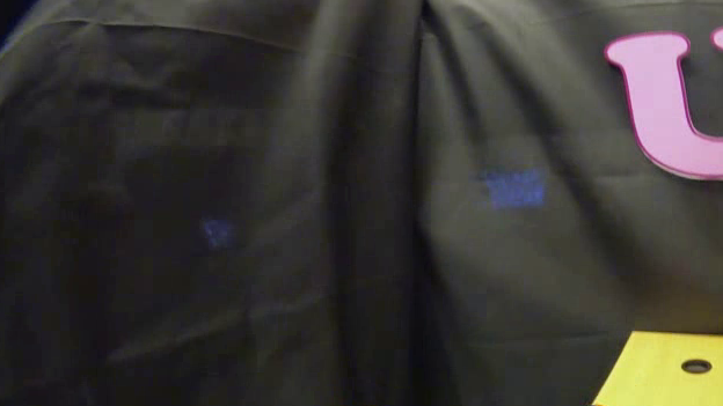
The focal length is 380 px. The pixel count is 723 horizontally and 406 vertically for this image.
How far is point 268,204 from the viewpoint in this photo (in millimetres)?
420

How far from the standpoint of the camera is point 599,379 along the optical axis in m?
0.520

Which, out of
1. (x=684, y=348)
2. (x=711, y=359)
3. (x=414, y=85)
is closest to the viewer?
(x=711, y=359)

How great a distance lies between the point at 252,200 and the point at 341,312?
200 millimetres

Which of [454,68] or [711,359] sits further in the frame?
[454,68]

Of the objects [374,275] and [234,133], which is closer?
[234,133]

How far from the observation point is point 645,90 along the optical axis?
0.453 meters

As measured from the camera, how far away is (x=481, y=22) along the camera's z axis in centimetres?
65.1

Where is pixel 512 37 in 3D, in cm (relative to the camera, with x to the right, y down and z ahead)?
(25.7, -37.7, 61.4)

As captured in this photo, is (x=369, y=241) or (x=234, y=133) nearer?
(x=234, y=133)

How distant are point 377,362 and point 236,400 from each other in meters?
0.230

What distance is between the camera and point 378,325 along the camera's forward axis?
0.523m

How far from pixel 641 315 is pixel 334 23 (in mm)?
768

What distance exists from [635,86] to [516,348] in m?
0.598

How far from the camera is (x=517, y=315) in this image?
0.615m

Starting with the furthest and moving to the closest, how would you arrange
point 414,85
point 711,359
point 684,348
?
point 414,85 > point 684,348 > point 711,359

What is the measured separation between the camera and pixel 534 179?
61.2 centimetres

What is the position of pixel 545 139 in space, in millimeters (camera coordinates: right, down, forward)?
(315, -138, 592)

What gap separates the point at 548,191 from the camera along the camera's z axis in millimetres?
596

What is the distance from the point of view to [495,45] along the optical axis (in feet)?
2.096

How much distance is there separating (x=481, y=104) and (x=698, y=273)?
1.767ft

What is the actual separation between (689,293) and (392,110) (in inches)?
24.83

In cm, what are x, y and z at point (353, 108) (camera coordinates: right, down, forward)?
(-1.8, -15.5, 52.5)
